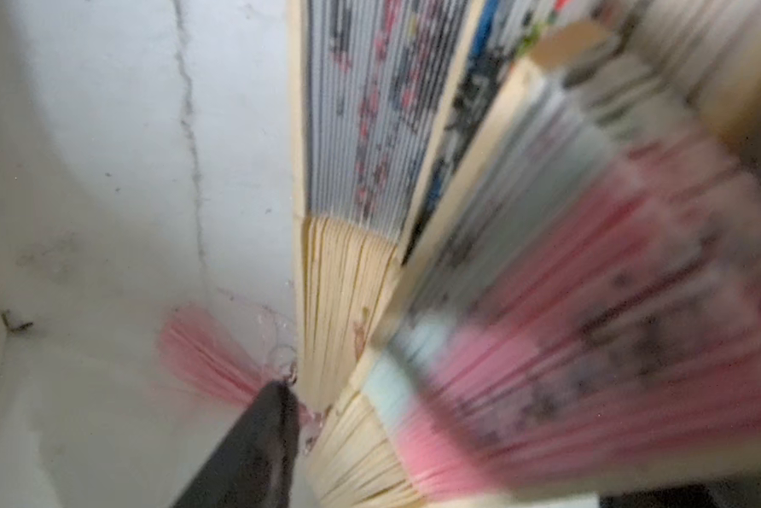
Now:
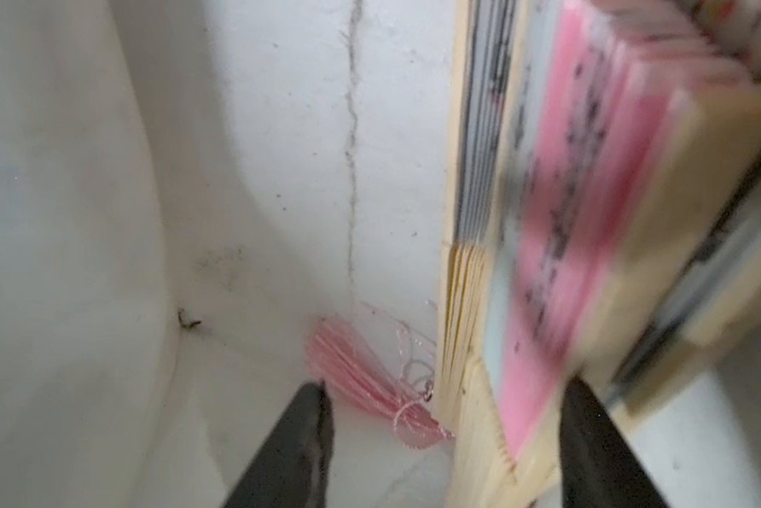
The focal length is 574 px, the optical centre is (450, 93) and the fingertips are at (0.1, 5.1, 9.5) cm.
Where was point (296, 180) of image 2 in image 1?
[127, 156]
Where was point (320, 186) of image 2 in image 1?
[156, 161]
